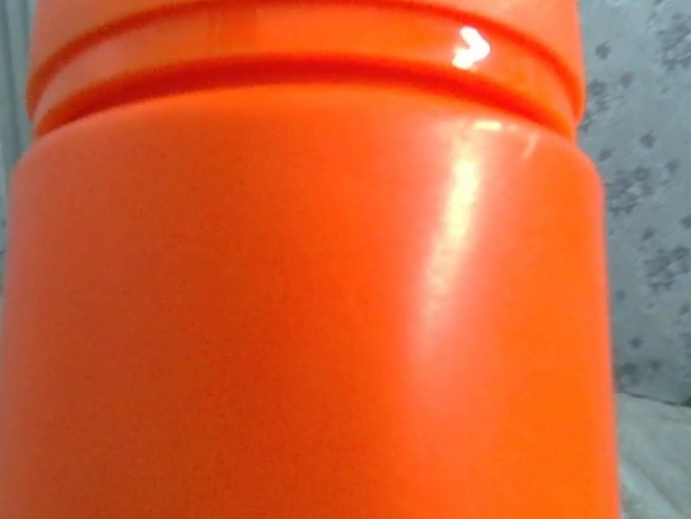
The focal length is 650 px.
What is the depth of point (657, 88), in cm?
53.0
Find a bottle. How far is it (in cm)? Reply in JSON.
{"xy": [303, 346], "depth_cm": 4.6}
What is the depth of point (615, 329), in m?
0.633
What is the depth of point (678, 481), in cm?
49.0
